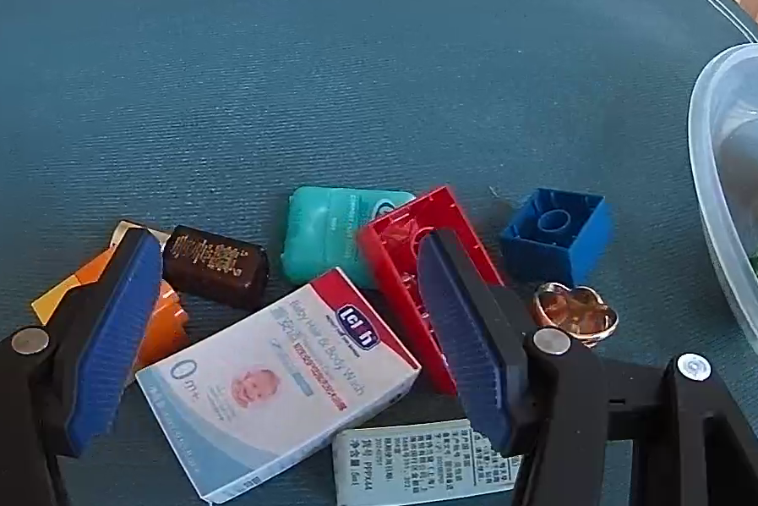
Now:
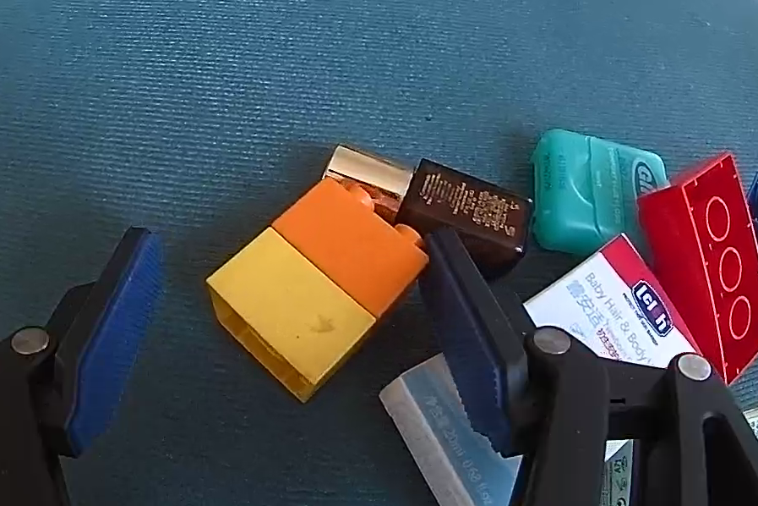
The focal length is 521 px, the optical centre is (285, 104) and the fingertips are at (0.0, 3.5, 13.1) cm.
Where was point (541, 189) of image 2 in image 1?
[285, 236]
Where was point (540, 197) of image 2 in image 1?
[283, 243]
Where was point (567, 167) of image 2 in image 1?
[303, 218]
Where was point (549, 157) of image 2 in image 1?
[291, 211]
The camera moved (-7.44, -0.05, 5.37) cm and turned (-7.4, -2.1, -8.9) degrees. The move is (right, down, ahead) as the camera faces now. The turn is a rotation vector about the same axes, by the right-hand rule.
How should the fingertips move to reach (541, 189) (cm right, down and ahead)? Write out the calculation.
In image 1: (285, 236)
Lens distortion: too large to triangulate
Depth by eye ≈ 13.9 cm
Right of the camera ≈ 7.5 cm
Down from the camera ≈ 2.5 cm
Offset = (right, down, depth) - fingertips = (7.5, 2.5, 13.9) - (0.0, 3.5, 13.1) = (7.5, -1.0, 0.8) cm
Would closing now pinch that exact spot? no
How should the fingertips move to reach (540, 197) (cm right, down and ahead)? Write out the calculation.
In image 1: (283, 243)
Lens distortion: too large to triangulate
Depth by eye ≈ 13.8 cm
Right of the camera ≈ 7.5 cm
Down from the camera ≈ 2.7 cm
Offset = (right, down, depth) - fingertips = (7.5, 2.7, 13.8) - (0.0, 3.5, 13.1) = (7.5, -0.8, 0.7) cm
Would closing now pinch that exact spot? no
